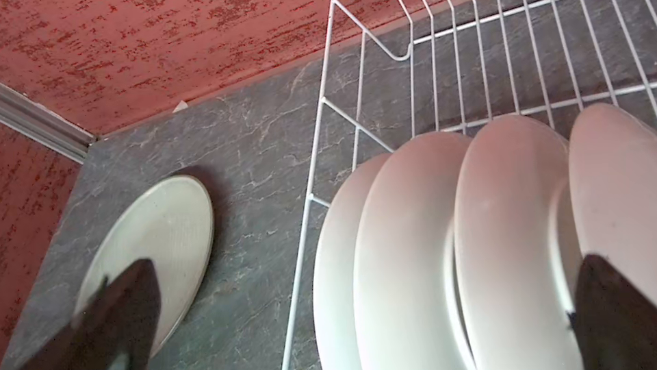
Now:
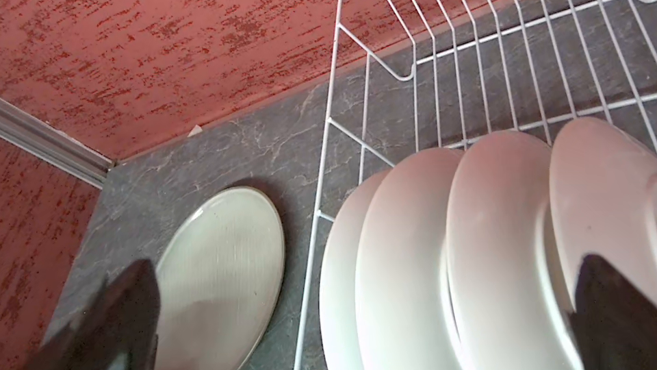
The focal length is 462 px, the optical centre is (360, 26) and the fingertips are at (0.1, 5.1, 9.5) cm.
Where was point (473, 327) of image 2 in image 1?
[482, 322]
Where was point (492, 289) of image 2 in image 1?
[502, 282]
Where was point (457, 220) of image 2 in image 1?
[466, 208]
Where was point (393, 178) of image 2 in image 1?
[394, 162]
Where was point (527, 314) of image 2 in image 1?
[538, 310]
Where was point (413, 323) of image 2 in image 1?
[414, 314]
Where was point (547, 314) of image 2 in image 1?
[560, 309]
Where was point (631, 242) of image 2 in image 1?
[655, 238]
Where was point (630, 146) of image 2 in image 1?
[645, 135]
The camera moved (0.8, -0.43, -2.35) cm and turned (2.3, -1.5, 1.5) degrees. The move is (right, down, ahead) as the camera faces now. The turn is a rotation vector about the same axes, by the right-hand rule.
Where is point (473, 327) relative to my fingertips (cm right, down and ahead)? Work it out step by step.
In image 1: (482, 322)
Lens distortion: small
Without the rotation = (482, 322) rotated by (-2.3, 1.5, -1.5) degrees = (507, 348)
Parallax in x = 507 - 473 = 34 px
Pixels from centre = 507 - 360 = 147 px
Depth = (focal length * move right - pixels from centre * move ahead) / parallax = (462 * 0.8 - 147 * (-2.35)) / 34 = (369.6 - (-345.45)) / 34 = 715.05 / 34 = 21.0 cm
Right of the camera: about 5.2 cm
Down from the camera: about 12.8 cm
Offset = (right, down, depth) - fingertips = (5.2, 12.8, 21.0) - (0.1, 5.1, 9.5) = (5.1, 7.7, 11.5) cm
Would closing now pinch that exact spot? no
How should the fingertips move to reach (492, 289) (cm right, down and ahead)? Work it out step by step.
In image 1: (502, 282)
Lens distortion: small
Without the rotation = (502, 282) rotated by (-2.3, 1.5, -1.5) degrees = (526, 305)
Parallax in x = 526 - 492 = 34 px
Pixels from centre = 526 - 360 = 166 px
Depth = (focal length * move right - pixels from centre * move ahead) / parallax = (462 * 0.8 - 166 * (-2.35)) / 34 = (369.6 - (-390.1)) / 34 = 759.7 / 34 = 22.3 cm
Right of the camera: about 6.4 cm
Down from the camera: about 11.8 cm
Offset = (right, down, depth) - fingertips = (6.4, 11.8, 22.3) - (0.1, 5.1, 9.5) = (6.3, 6.7, 12.8) cm
Would closing now pinch that exact spot? no
